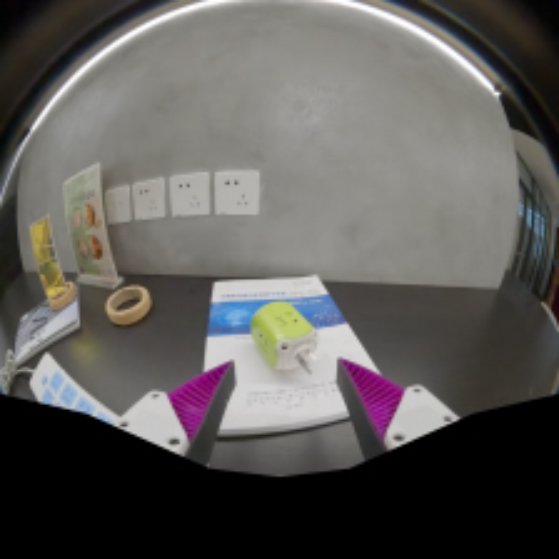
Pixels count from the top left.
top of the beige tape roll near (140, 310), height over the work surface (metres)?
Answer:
The top of the beige tape roll near (140, 310) is 0.028 m above the work surface.
